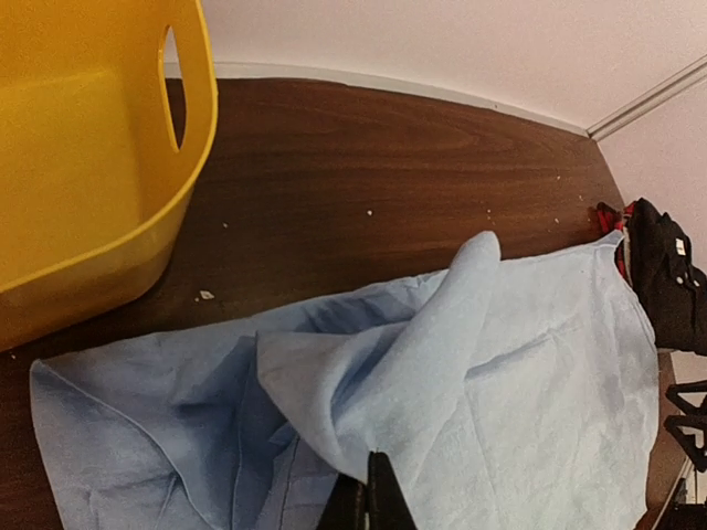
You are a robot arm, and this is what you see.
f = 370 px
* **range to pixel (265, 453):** 18.0 centimetres
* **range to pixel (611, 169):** 61.9 centimetres
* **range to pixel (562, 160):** 49.5 centimetres
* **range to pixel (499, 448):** 27.1 centimetres
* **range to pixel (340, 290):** 25.3 centimetres
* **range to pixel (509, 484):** 26.6 centimetres
